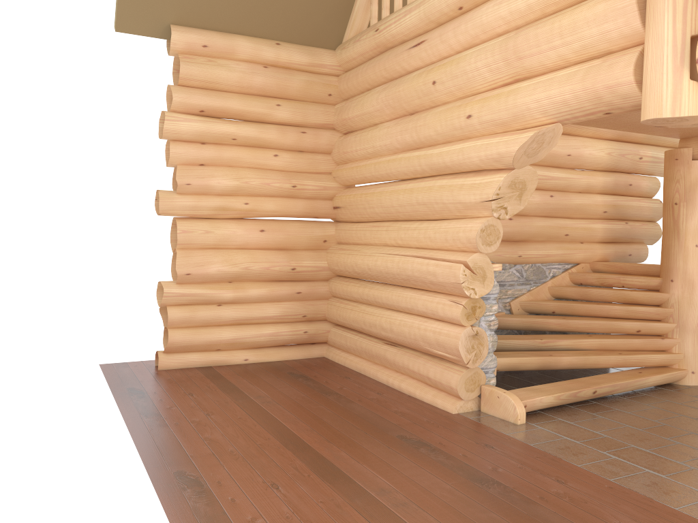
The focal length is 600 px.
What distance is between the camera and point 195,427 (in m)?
5.53

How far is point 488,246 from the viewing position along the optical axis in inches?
236

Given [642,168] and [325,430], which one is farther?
[642,168]

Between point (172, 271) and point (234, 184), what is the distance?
4.71ft

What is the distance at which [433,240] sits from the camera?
658 cm

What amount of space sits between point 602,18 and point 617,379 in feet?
13.4

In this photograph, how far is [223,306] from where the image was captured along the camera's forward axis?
8109mm

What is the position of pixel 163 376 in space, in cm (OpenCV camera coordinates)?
(-228, 142, 741)

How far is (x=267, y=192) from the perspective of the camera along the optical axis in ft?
27.1

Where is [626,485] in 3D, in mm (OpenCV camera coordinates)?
(2015, 1629, 4386)

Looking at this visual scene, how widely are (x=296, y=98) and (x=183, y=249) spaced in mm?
2602

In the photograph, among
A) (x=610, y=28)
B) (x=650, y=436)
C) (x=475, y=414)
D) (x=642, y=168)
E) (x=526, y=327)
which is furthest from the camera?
(x=642, y=168)

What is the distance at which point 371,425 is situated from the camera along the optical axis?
565cm

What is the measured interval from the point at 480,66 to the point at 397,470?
3.73 m

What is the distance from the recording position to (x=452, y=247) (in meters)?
6.33

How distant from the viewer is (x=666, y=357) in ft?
24.1

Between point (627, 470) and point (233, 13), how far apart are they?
678cm

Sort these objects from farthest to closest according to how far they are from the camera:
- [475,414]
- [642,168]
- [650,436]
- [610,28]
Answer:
[642,168] → [475,414] → [650,436] → [610,28]

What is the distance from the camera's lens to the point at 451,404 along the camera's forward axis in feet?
20.1

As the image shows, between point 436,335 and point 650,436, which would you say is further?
point 436,335

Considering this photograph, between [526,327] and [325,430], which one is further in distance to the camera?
[526,327]

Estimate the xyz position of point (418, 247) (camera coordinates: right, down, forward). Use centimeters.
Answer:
(80, -16, 695)

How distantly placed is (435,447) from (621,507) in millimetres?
1538
